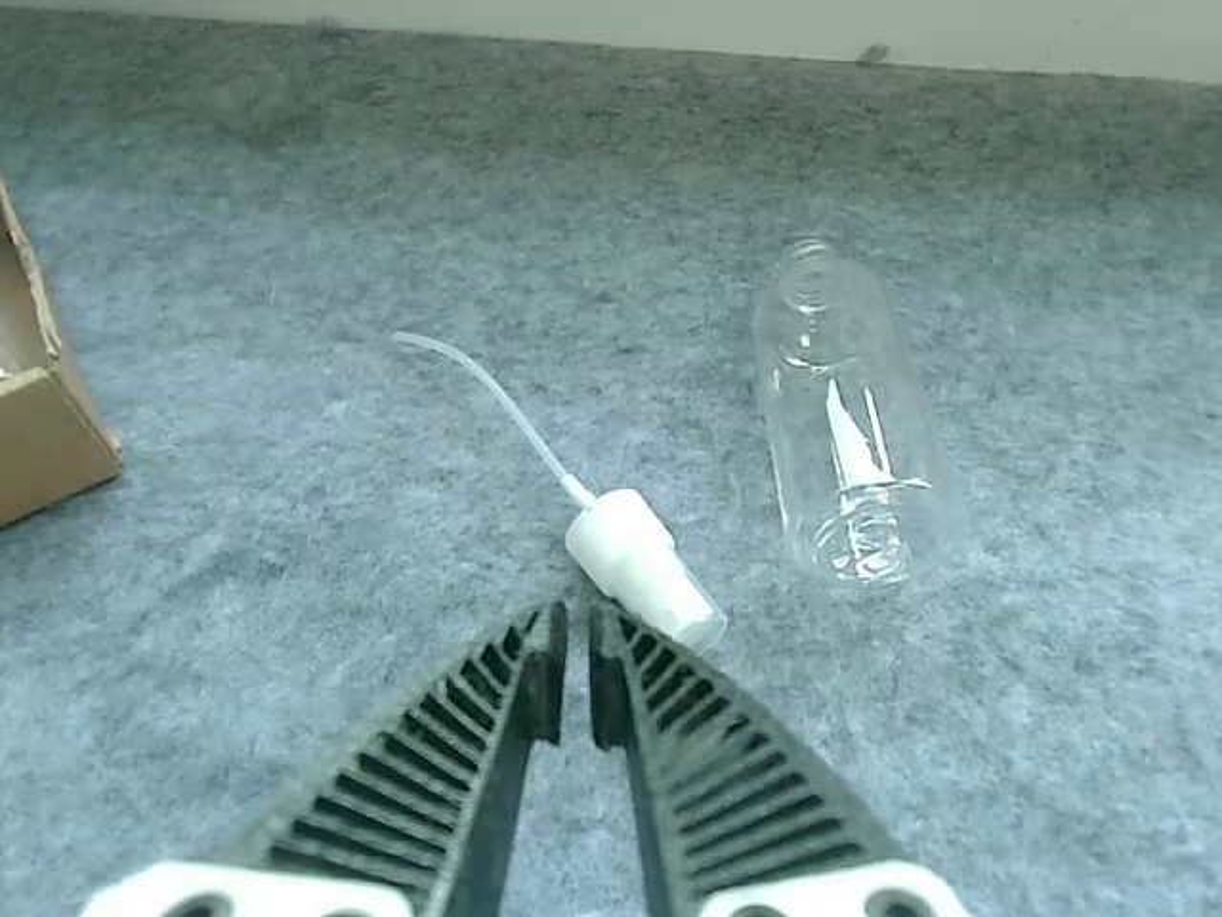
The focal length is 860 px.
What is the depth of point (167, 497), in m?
0.241
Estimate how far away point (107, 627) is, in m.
0.215
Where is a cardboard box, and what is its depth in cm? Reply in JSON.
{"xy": [58, 447], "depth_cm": 22.8}
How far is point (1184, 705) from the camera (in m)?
0.195
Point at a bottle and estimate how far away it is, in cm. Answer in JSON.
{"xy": [871, 514], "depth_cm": 23.2}
